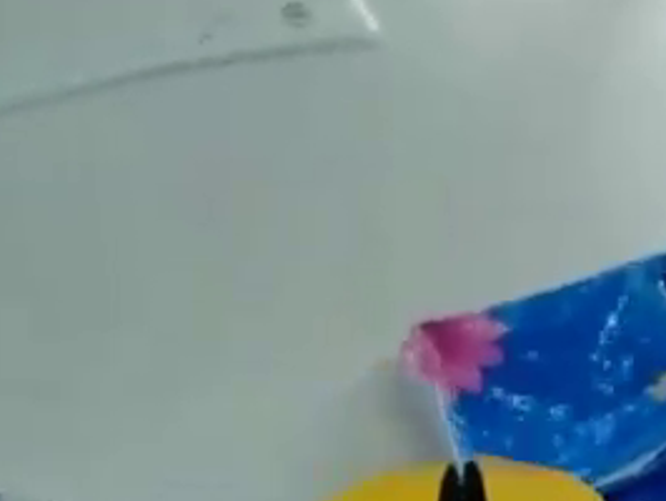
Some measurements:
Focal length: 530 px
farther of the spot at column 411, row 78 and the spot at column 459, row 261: The spot at column 411, row 78.
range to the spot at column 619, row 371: 140 millimetres.
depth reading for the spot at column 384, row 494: 97 millimetres.
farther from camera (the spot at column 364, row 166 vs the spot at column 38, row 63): The spot at column 38, row 63.
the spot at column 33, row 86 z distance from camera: 233 millimetres.
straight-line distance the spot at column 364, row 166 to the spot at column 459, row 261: 55 millimetres.
